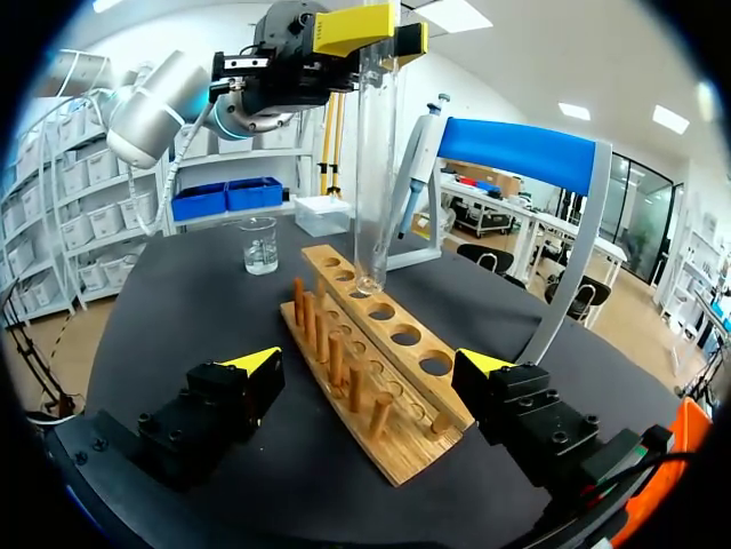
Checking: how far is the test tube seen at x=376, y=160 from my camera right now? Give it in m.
About 0.121 m from the camera.
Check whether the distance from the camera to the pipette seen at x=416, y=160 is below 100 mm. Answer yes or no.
no
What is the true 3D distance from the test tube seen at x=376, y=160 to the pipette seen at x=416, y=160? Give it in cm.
The distance is about 21.4 cm.
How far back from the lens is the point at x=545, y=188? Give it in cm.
Roughly 433.9 cm.
